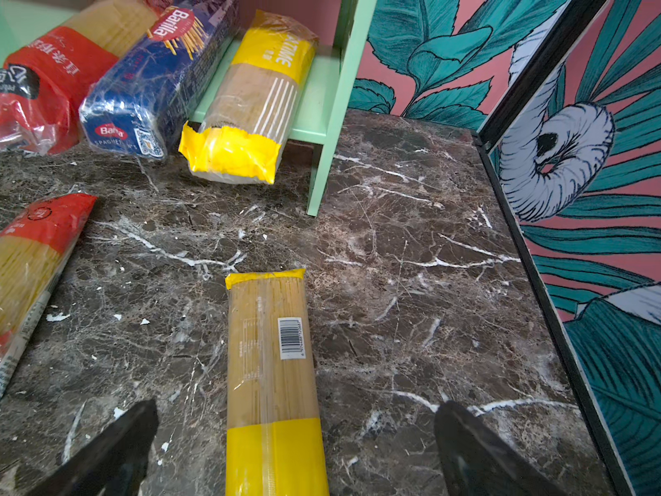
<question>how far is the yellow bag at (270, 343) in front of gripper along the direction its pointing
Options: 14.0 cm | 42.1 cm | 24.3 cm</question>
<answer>14.0 cm</answer>
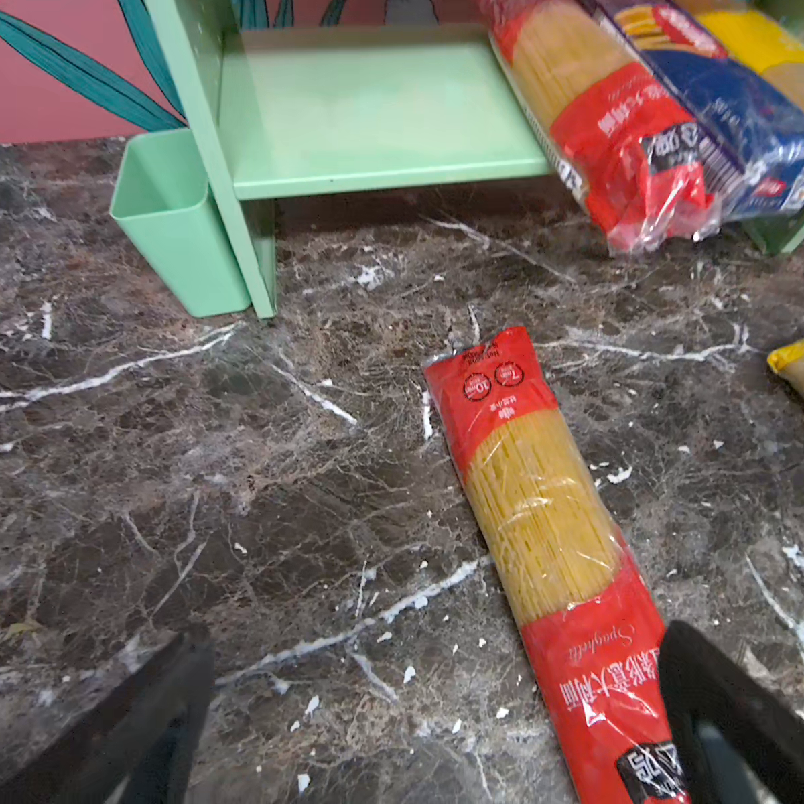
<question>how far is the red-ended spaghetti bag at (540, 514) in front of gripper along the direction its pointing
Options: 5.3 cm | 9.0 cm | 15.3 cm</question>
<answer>15.3 cm</answer>
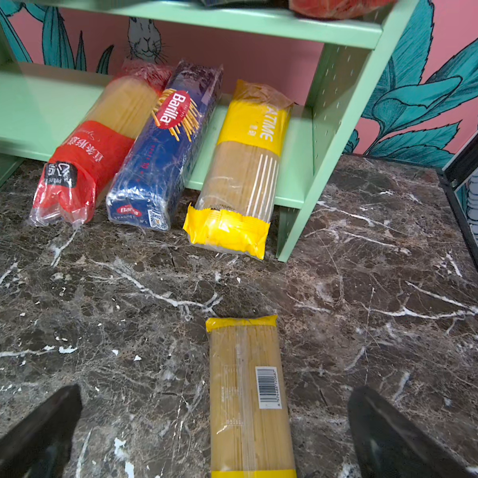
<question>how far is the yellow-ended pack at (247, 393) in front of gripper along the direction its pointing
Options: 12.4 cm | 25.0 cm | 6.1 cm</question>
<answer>12.4 cm</answer>
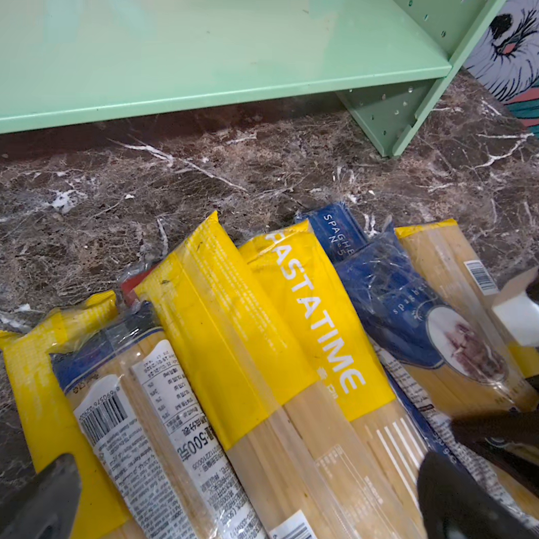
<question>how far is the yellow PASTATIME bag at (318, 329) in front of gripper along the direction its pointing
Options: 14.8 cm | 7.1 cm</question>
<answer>14.8 cm</answer>
